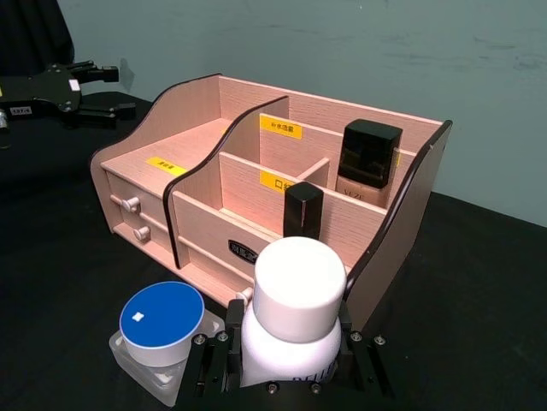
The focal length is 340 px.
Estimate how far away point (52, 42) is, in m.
0.853
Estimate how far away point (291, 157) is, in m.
0.333
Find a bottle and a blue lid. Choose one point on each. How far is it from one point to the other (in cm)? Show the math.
Bottle: at (291, 333), depth ≈ 12.0 cm
Blue lid: at (162, 314), depth ≈ 21.7 cm
Offset across the image ≈ 8.1 cm
Depth offset = 21.7 - 12.0 = 9.7 cm
Distance = √(offset across the image² + depth offset²) = √(8.1² + 9.7²) = 12.6 cm
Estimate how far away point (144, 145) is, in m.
0.367
